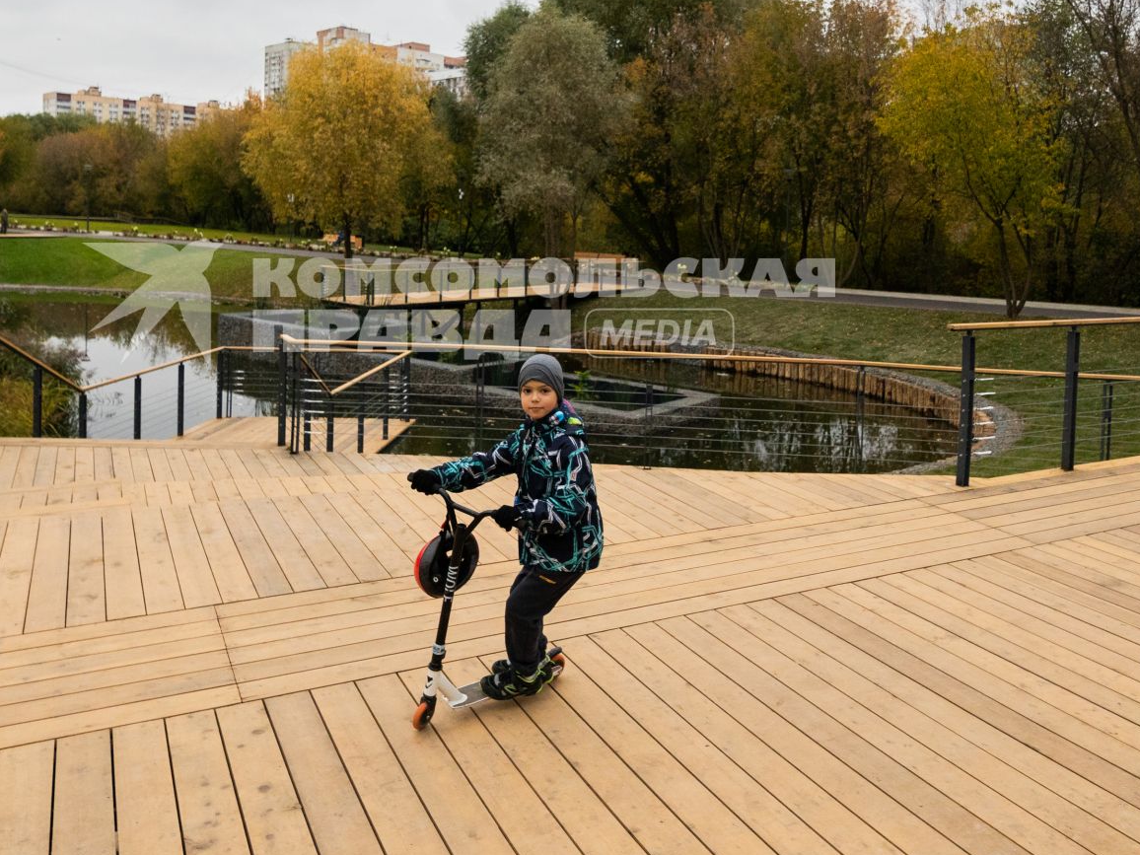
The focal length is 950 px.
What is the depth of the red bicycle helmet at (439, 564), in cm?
279.5
